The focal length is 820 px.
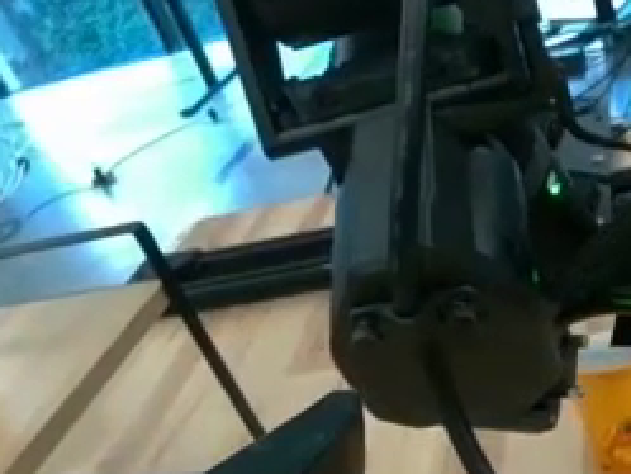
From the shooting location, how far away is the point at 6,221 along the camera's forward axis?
12.586 ft

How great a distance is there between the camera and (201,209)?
3197 millimetres

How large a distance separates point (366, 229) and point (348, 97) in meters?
0.045

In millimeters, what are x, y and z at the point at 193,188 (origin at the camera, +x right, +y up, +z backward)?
(-463, 187, -3411)

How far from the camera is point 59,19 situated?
4896 millimetres

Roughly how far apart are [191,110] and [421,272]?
163.79 inches

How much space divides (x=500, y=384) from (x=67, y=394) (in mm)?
221

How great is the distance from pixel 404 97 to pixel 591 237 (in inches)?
5.07

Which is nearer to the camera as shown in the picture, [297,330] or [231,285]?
[297,330]

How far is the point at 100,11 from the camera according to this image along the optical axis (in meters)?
4.807

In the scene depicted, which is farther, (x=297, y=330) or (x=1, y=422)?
(x=297, y=330)

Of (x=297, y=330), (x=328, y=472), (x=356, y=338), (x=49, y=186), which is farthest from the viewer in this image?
(x=49, y=186)

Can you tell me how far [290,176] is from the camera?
3.136 meters

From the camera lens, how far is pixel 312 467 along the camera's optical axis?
0.082 m

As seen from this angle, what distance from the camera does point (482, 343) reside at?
0.214 metres

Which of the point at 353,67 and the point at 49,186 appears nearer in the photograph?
the point at 353,67

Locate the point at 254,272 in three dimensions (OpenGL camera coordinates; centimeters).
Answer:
(-5.0, -3.1, -73.4)

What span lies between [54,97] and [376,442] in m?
5.056

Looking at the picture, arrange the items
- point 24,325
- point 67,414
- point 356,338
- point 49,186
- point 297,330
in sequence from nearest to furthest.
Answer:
1. point 356,338
2. point 67,414
3. point 24,325
4. point 297,330
5. point 49,186

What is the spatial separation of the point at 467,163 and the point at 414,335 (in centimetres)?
5.2

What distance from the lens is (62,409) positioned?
0.373 meters

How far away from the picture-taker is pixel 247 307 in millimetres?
715

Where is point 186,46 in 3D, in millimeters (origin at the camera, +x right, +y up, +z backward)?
(-651, 993, -4554)
